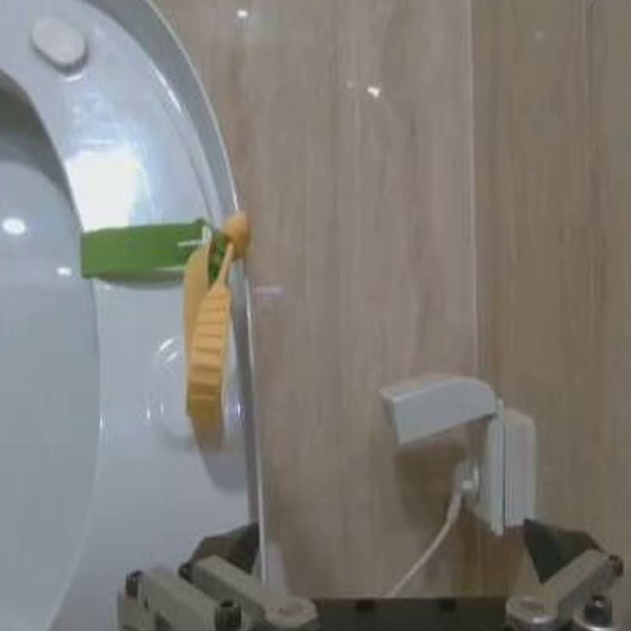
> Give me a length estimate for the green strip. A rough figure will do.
about 66 mm
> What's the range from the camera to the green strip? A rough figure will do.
about 316 mm
